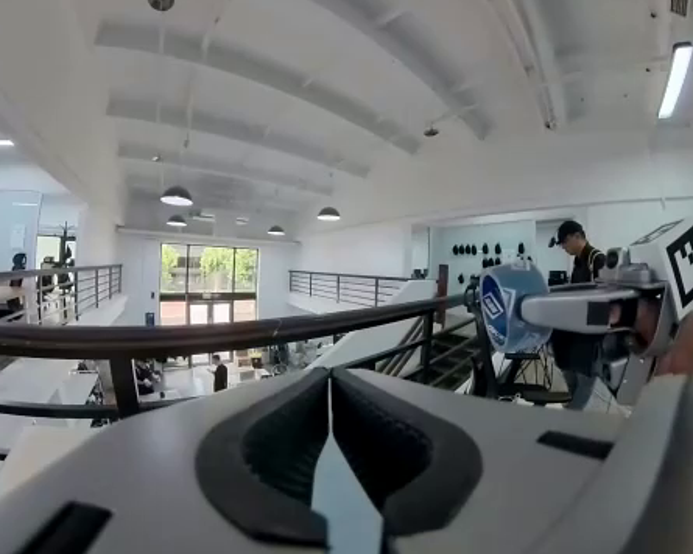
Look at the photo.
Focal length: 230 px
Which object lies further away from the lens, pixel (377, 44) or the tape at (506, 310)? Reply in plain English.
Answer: From the camera's viewpoint, the farther of pixel (377, 44) and the tape at (506, 310) is pixel (377, 44).
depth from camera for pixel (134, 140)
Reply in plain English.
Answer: The distance from the camera to pixel (134, 140) is 301.7 centimeters.
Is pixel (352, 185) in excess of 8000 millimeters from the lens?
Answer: No
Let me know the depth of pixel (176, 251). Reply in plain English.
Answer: The z-distance from the camera to pixel (176, 251) is 529.3 centimeters.
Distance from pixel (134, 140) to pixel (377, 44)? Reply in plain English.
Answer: Going straight from pixel (377, 44) to pixel (134, 140) covers 456.9 centimeters.
